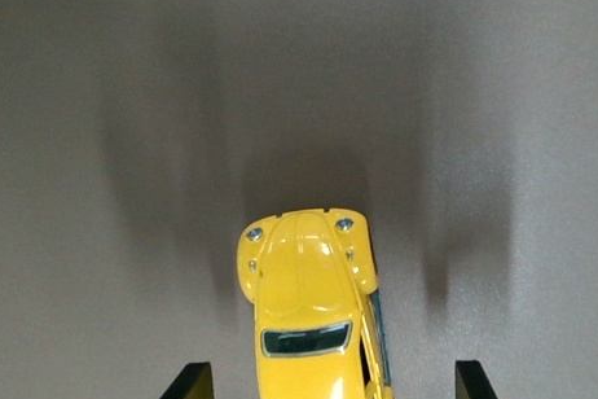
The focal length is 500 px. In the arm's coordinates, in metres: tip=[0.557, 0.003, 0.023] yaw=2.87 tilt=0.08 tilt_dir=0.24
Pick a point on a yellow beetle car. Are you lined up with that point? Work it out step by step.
Yellow beetle car: at (308, 280)
Spot straight below the gripper: (335, 374)
Error right in the picture ~ -0.006 m
Error up in the picture ~ 0.035 m
Picture right, in the arm's axes = (cos(yaw), sin(yaw)) = (cos(2.87), sin(2.87)) = (-0.963, 0.268)
Picture up, in the arm's axes = (-sin(yaw), cos(yaw)) = (-0.268, -0.963)
Move = error right * picture right + error up * picture up = -0.006 * (-0.963, 0.268) + 0.035 * (-0.268, -0.963) = (-0.004, -0.035) m
New position = tip + move = (0.557, 0.003) + (-0.004, -0.035) = (0.553, -0.032) m
Distance to move = sqrt((-0.004)**2 + (-0.035)**2) = 0.035 m
Lined up (within 0.02 m)? 0.035 >= 0.02, so no
